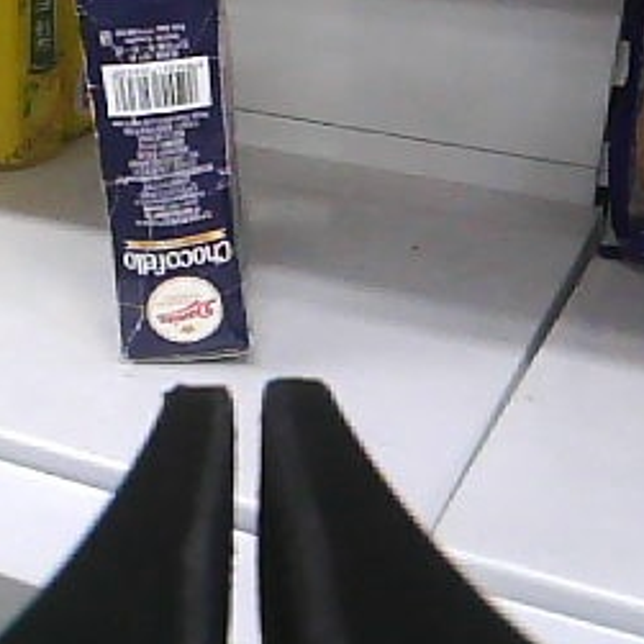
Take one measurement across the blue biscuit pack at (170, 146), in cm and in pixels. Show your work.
Actual span ≈ 3.9 cm
Edge pixels: (100, 154), (230, 140)
Span in pixels = √((230 − 100)² + (154 − 140)²) = 131 px
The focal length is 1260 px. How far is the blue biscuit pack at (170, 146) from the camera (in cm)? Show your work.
Depth = focal length × actual span / span in pixels = 1260 × 3.9 / 131 = 37.5 cm
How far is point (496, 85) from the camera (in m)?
0.623
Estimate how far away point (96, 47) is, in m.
0.366
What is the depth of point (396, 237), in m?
0.543
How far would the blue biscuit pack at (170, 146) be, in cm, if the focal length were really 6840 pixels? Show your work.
Depth = focal length × actual span / span in pixels = 6840 × 3.9 / 131 = 203.6 cm
